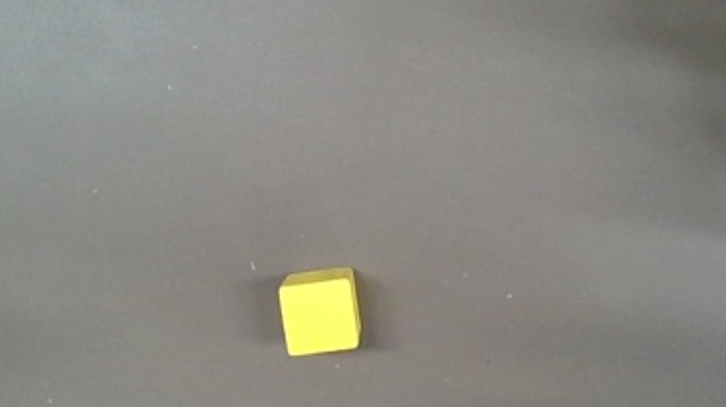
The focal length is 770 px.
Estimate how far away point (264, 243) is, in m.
0.57
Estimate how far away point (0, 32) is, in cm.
55.5
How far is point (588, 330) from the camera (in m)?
0.57
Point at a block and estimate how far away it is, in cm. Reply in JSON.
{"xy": [320, 312], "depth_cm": 52.9}
